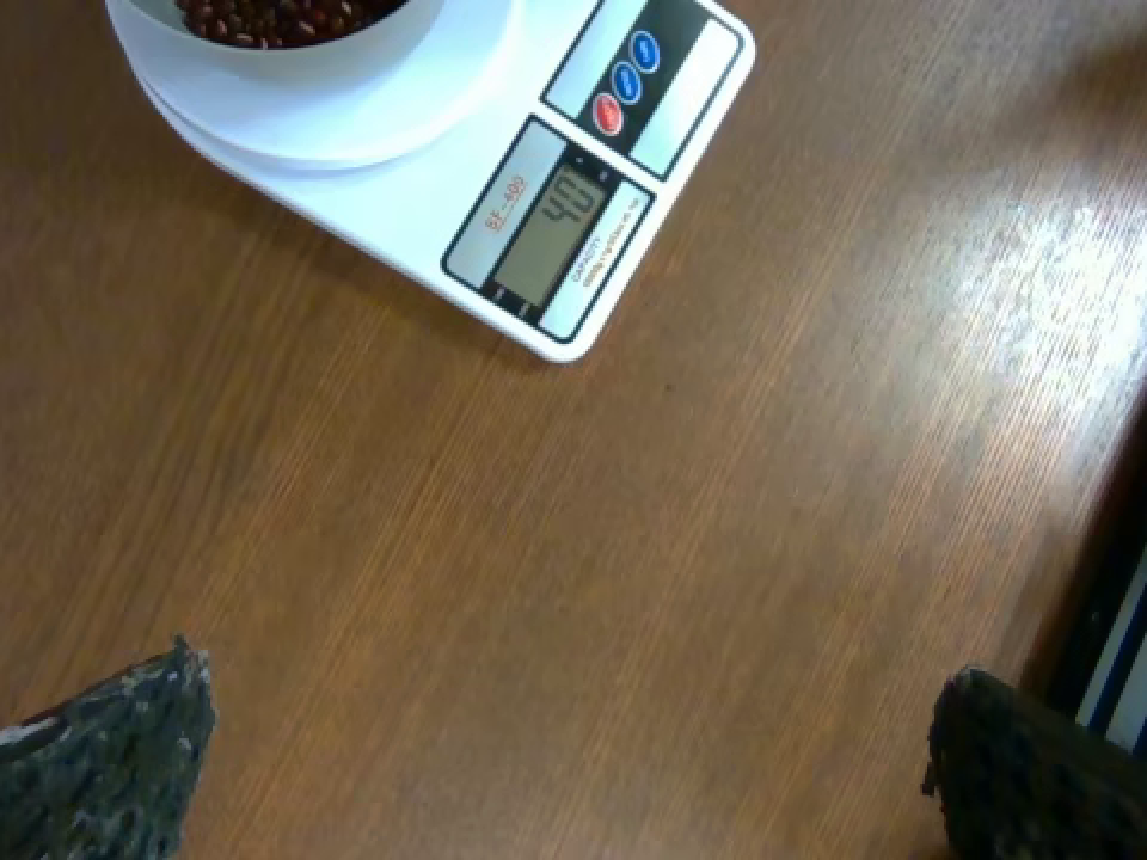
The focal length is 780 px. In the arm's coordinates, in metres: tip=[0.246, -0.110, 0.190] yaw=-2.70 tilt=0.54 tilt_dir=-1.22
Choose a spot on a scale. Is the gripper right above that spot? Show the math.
Scale: at (479, 134)
Where the gripper would land: (554, 563)
Error right in the image ≈ -0.029 m
Error up in the image ≈ 0.156 m
Image right, in the arm's axes = (cos(yaw), sin(yaw)) = (cos(-2.70), sin(-2.70)) = (-0.904, -0.427)
Image up, in the arm's axes = (-sin(yaw), cos(yaw)) = (0.427, -0.904)
Move = error right × image right + error up × image up = -0.029 × (-0.904, -0.427) + 0.156 × (0.427, -0.904) = (0.093, -0.129) m
New position = tip + move = (0.246, -0.110) + (0.093, -0.129) = (0.339, -0.239) m
Distance to move = √(0.093² + (-0.129)²) = 0.159 m
Lined up (within 0.02 m)? 0.159 ≥ 0.02, so no
